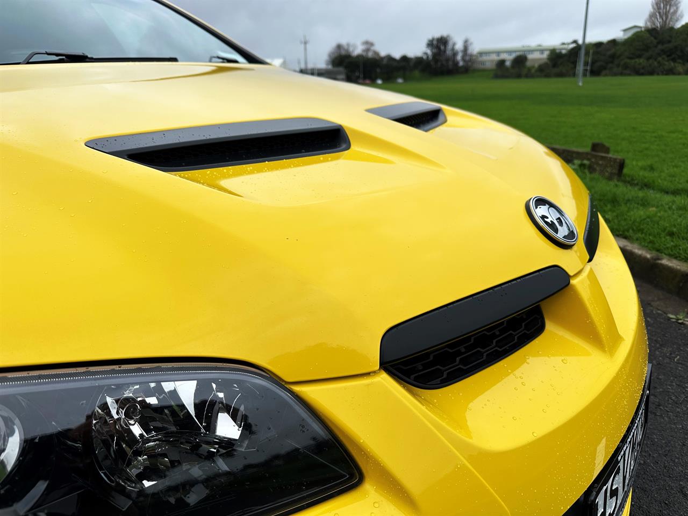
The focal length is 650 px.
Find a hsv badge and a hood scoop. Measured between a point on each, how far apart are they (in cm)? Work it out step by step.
Hsv badge: pixel (552, 221), depth: about 92.5 cm
Hood scoop: pixel (226, 143), depth: about 89.9 cm
Offset across the image: about 47.1 cm
Depth offset = 92.5 - 89.9 = 2.6 cm
Total distance = sqrt(offset across the image^2 + depth offset^2) = sqrt(47.1^2 + 2.6^2) = 47.2 cm
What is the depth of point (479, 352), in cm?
81.0
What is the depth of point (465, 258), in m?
0.805
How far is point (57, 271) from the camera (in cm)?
67.9
